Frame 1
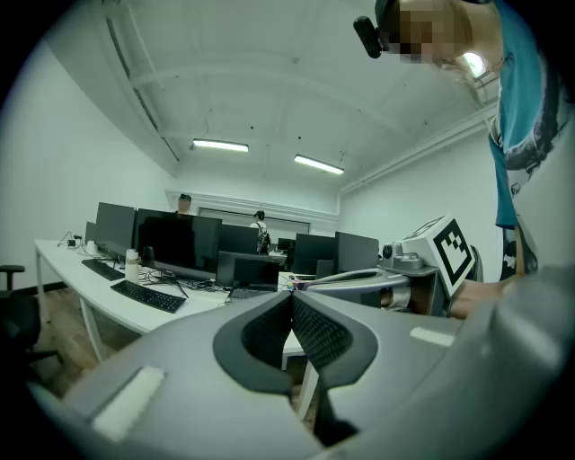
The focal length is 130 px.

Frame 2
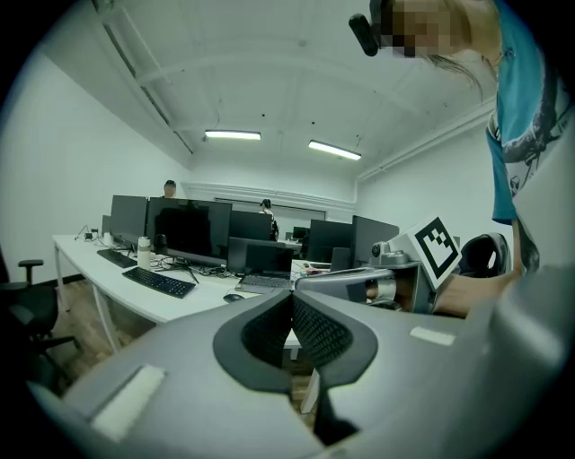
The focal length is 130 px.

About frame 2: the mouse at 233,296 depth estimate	0.55 m
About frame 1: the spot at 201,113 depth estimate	1.98 m
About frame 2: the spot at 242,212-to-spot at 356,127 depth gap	1.20 m
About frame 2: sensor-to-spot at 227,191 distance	3.47 m
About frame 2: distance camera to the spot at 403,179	2.28 m
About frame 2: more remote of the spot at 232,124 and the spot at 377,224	the spot at 232,124
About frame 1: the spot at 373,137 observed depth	2.22 m
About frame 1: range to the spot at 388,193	2.55 m
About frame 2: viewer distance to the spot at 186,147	3.02 m
